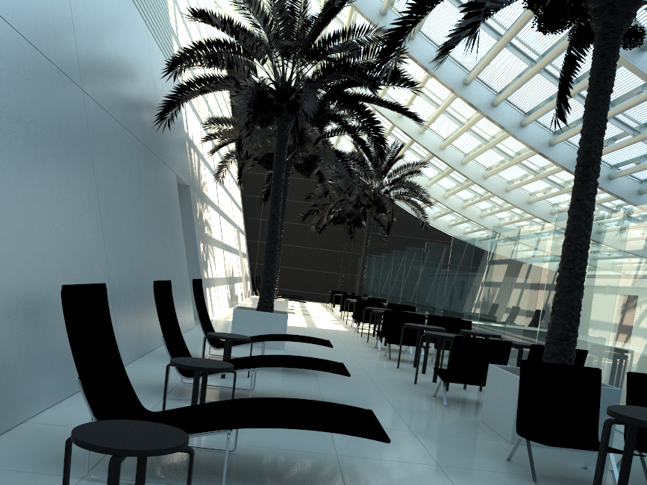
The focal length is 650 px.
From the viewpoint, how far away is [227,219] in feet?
84.3

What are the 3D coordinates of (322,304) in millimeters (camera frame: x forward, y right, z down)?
(35218, -82, 3324)

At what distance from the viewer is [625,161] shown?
18.2 metres

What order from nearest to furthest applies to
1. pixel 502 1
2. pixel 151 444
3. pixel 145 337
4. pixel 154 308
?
1. pixel 151 444
2. pixel 502 1
3. pixel 145 337
4. pixel 154 308

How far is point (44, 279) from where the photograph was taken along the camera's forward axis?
226 inches

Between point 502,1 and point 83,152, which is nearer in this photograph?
point 83,152

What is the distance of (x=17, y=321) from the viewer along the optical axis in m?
5.02

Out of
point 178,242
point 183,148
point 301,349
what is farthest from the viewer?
point 183,148

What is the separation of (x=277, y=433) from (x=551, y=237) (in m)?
6.66

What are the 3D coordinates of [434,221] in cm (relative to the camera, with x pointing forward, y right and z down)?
(3695, 614, -106)

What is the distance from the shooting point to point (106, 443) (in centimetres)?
281

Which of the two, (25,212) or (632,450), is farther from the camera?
(25,212)

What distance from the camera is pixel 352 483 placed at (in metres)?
4.26

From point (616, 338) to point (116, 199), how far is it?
6.57 m

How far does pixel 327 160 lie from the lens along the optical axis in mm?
16524

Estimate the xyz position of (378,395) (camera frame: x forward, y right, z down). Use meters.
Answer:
(8.00, 0.70, 1.90)

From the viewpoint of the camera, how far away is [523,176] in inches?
926

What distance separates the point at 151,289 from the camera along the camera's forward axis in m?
10.1

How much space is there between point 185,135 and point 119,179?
7.72 meters

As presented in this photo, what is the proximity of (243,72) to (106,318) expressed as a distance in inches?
318

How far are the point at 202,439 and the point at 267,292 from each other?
7304 millimetres

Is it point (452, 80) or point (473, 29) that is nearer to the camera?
point (473, 29)

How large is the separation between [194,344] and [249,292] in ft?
76.2
